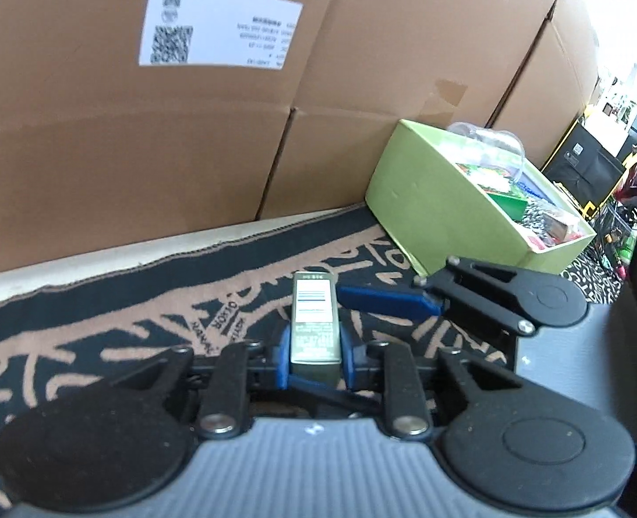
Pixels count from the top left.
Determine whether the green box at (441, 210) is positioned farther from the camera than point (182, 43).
yes
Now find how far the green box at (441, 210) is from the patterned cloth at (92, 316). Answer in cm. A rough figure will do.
25cm
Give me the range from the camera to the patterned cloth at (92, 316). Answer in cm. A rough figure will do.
14cm
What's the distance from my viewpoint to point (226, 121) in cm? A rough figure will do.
17cm
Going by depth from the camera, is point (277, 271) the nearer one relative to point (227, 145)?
no
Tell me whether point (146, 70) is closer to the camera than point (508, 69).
yes
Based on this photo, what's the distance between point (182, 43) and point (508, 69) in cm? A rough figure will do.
38cm
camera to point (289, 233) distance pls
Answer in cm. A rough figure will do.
25cm
